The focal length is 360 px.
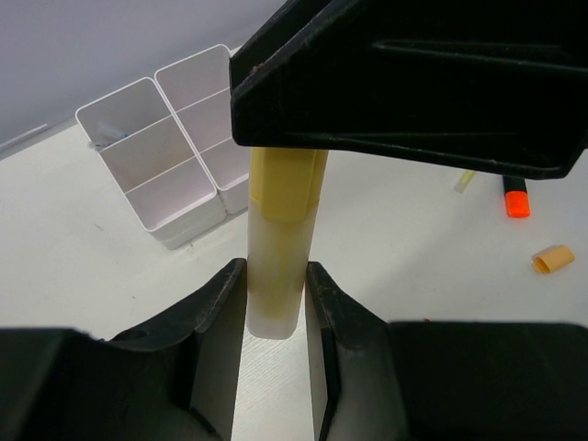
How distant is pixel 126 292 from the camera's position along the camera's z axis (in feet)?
1.49

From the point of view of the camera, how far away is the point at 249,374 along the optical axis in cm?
41.1

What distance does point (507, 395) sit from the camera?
0.03 metres

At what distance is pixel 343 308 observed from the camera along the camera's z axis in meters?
0.09

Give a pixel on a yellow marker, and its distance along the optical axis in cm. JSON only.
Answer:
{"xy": [280, 239], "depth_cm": 12.2}

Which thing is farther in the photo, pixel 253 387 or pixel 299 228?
pixel 253 387

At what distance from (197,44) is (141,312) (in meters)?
0.45

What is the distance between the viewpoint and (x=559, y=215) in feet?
1.56

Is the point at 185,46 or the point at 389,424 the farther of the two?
the point at 185,46

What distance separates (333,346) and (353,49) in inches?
2.33

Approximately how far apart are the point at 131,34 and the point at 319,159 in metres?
0.56

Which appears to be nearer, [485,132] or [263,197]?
[485,132]

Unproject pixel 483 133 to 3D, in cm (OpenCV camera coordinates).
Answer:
(4.6, -2.2, 8.4)

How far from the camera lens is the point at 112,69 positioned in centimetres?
56.0

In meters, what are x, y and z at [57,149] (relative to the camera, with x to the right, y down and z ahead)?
(-0.358, -0.118, 0.546)

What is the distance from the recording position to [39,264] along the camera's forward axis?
473mm

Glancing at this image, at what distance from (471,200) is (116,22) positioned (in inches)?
22.00

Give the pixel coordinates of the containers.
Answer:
(180, 213)

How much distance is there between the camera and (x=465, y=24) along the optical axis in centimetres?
7.1
